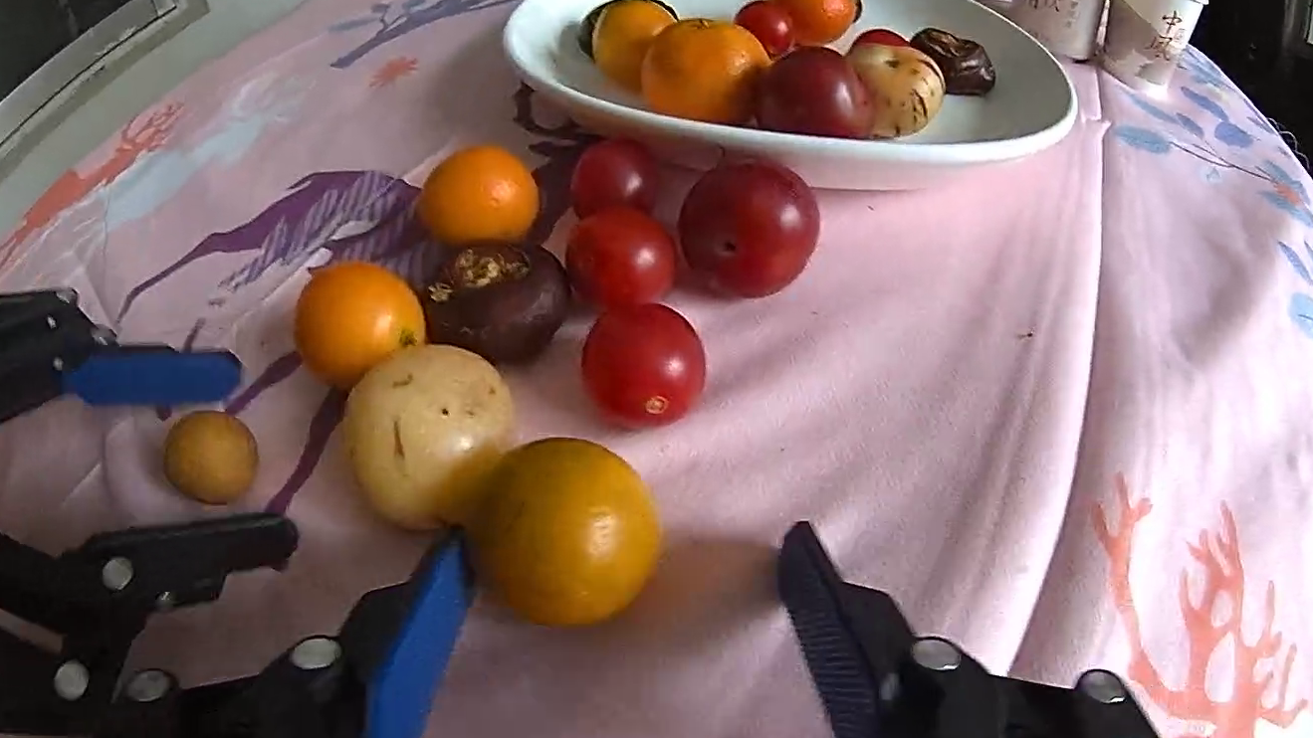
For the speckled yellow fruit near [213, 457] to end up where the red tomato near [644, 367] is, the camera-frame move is 110 millimetres right, 23 millimetres up and 3 millimetres forward.
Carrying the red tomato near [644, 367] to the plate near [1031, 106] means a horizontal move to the right in the frame.
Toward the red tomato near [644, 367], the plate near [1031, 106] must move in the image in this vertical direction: down.
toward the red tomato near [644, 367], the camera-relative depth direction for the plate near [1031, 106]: closer
